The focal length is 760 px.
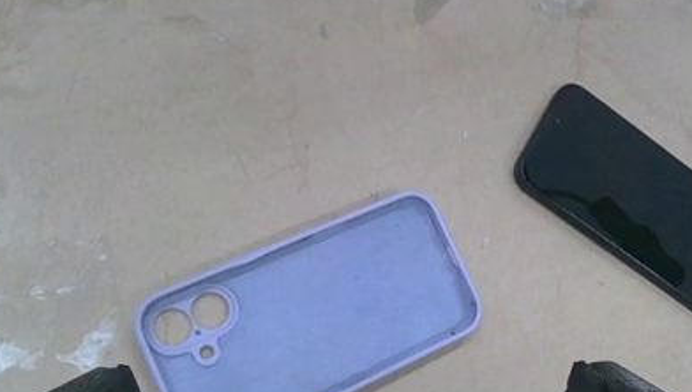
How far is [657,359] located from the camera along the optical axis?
1.270ft

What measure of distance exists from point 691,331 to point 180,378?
0.880 ft

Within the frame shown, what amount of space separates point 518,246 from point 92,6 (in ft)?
0.779

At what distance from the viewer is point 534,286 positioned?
1.254ft

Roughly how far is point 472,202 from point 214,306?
140mm

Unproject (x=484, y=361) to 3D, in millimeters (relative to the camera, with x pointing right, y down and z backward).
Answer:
(68, 81, -363)

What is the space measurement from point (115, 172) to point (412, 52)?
0.536 ft

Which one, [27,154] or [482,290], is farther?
[482,290]

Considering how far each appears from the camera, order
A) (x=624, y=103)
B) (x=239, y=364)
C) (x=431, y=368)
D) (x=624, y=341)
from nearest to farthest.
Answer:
(x=239, y=364) < (x=431, y=368) < (x=624, y=341) < (x=624, y=103)

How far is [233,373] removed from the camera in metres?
0.333

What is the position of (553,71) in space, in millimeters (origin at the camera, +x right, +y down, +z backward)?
(117, -69, -426)

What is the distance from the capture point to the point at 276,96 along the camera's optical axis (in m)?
0.380

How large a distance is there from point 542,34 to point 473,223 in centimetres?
12.4

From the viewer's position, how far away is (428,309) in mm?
362

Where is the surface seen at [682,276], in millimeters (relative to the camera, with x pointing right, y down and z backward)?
(183, 44, -399)

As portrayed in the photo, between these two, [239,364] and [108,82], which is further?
[108,82]

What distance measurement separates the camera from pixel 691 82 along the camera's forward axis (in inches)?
17.69

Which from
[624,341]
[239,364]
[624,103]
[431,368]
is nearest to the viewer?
[239,364]

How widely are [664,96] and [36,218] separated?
0.345m

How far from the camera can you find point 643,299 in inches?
15.59

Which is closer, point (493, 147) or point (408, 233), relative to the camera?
point (408, 233)

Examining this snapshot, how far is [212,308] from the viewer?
13.41 inches

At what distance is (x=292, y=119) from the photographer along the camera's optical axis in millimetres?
378
